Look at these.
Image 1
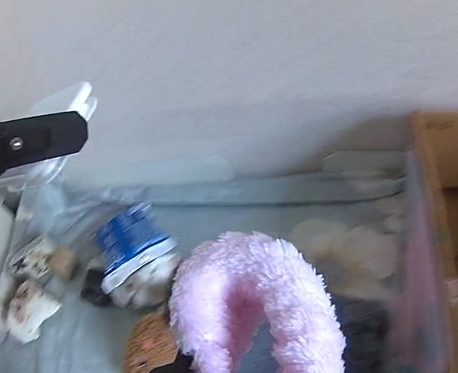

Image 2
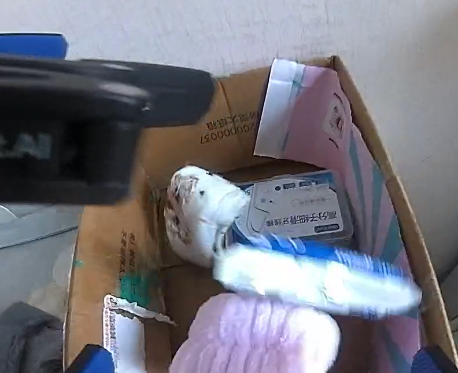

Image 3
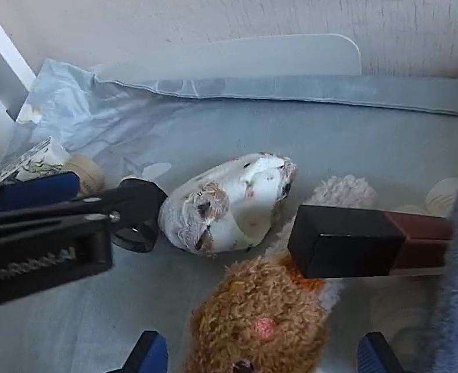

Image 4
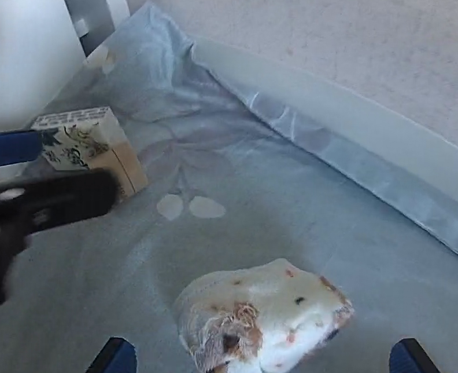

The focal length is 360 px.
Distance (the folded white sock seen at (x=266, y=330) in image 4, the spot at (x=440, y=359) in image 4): 0.089 metres
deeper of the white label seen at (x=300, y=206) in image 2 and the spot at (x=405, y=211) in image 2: The white label seen at (x=300, y=206) in image 2
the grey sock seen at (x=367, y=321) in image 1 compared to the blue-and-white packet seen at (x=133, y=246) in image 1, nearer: The grey sock
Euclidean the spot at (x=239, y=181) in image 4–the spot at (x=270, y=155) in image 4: 0.027 metres
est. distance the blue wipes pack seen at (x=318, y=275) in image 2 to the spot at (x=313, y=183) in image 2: 0.115 metres
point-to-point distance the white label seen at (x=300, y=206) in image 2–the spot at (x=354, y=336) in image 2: 0.093 metres
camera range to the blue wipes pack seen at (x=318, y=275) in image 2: 0.138 metres
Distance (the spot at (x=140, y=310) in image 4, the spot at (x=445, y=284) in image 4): 0.158 metres
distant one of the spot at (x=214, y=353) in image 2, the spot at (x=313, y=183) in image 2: The spot at (x=313, y=183) in image 2
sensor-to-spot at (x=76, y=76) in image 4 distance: 0.253 metres
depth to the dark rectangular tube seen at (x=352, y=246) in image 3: 0.122 metres
